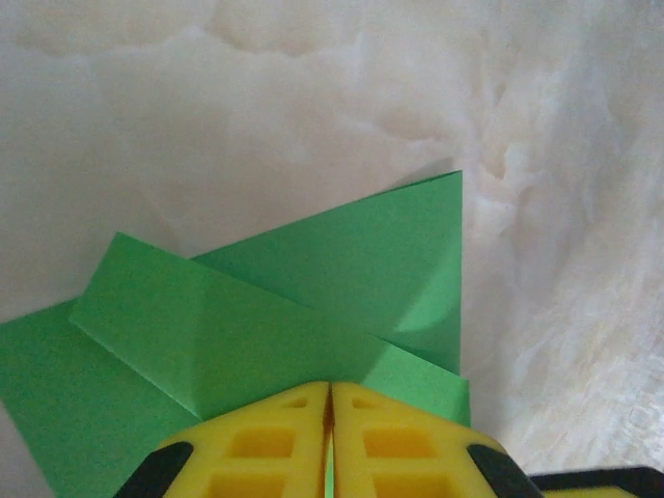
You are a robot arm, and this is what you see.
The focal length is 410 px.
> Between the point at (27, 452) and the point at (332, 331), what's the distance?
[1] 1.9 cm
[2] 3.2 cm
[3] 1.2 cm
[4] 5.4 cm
4
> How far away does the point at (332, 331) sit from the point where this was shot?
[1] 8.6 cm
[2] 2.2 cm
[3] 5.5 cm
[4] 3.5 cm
1
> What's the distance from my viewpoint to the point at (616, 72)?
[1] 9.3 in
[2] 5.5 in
2
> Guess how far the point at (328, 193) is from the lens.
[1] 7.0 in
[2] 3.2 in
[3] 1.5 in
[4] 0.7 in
2
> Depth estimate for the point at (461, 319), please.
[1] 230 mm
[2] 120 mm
2
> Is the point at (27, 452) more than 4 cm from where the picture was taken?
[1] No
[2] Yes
2
